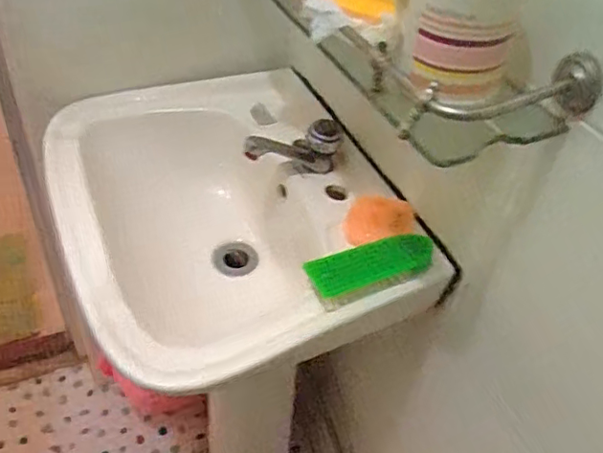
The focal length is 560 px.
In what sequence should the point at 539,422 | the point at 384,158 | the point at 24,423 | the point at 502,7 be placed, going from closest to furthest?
the point at 502,7, the point at 384,158, the point at 539,422, the point at 24,423

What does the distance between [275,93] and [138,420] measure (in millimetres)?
818

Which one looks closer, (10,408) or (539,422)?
(539,422)

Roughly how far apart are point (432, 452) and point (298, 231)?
0.654 meters

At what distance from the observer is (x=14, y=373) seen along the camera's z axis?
50.86 inches

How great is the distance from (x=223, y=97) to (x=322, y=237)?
26.4cm

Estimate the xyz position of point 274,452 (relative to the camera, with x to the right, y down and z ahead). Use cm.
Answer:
(-5.6, 46.6, 115.7)

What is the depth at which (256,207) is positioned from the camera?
77.4 centimetres

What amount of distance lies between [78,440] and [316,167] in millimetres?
882

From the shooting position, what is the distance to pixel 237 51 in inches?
41.13

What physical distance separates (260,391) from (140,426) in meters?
0.323

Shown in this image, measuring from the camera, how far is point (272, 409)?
3.709 ft

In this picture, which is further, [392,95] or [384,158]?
[384,158]

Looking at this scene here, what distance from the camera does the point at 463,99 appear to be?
0.430m

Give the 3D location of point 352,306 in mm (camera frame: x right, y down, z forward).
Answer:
(50, 79, 552)

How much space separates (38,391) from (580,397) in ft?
3.829

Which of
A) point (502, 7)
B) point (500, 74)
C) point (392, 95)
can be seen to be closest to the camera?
point (502, 7)

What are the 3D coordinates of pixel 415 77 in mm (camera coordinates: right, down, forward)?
(90, -118, 441)

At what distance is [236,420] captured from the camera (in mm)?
1135

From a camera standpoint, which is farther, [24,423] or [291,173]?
[24,423]

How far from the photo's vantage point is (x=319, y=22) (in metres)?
0.503

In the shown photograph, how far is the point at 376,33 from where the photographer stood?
492 mm

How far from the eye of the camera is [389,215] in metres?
0.616
